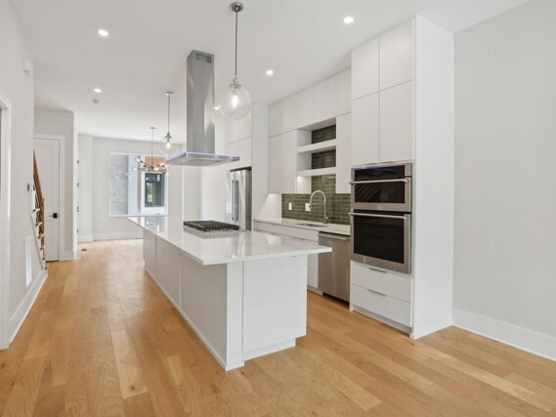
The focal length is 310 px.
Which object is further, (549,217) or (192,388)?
(549,217)

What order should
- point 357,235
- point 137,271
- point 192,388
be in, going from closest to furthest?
1. point 192,388
2. point 357,235
3. point 137,271

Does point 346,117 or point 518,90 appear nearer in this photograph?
point 518,90

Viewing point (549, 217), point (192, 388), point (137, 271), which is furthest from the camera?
point (137, 271)

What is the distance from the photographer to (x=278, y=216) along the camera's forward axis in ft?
18.2

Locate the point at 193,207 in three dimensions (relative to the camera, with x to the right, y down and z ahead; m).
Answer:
(-2.44, -0.03, 8.90)

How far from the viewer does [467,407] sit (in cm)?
188

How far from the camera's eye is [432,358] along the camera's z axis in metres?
2.44

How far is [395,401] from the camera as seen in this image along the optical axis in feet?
6.28

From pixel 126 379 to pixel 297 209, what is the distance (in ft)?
11.9

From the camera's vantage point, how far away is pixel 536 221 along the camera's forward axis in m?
2.57

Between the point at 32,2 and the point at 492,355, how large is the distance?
4748 mm

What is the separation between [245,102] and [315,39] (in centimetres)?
121

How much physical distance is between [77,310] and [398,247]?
3381 millimetres

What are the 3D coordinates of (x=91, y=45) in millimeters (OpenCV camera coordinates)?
(-2000, -1746, 3256)

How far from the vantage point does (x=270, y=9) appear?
267cm

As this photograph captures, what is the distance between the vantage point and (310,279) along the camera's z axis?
4116mm

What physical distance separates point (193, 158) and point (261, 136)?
2085 millimetres

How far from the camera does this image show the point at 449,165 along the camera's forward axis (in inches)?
120

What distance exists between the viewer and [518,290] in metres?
2.69

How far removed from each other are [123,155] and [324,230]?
716cm

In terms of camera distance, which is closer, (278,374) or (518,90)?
(278,374)

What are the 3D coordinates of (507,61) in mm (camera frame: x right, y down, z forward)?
(1951, -1257, 2723)
